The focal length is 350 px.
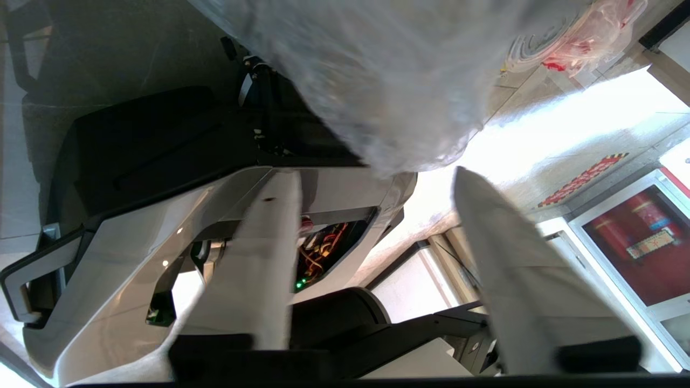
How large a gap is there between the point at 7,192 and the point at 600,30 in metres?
1.070

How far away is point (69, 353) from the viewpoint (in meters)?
0.486

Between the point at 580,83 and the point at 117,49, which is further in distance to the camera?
the point at 580,83

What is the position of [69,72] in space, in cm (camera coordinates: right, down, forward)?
(-34.0, -15.7, 42.5)

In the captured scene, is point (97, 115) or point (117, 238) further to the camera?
point (97, 115)

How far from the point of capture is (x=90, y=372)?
1.849ft

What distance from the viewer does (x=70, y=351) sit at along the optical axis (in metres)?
0.481

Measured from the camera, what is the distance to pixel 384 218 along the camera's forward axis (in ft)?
1.843

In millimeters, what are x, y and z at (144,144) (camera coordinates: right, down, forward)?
(-200, -56, 344)

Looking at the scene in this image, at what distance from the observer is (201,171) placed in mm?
314

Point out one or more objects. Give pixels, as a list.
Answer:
- bag (387, 80)

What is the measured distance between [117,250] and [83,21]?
0.263 m

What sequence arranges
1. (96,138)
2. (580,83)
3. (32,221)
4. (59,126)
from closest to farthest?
1. (96,138)
2. (59,126)
3. (32,221)
4. (580,83)

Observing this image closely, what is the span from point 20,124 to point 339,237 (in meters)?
0.488

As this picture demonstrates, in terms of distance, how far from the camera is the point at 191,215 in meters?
0.340

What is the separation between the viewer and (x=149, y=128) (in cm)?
40.1

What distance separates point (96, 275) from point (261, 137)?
23.2cm

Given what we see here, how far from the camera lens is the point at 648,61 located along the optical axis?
1.162 m
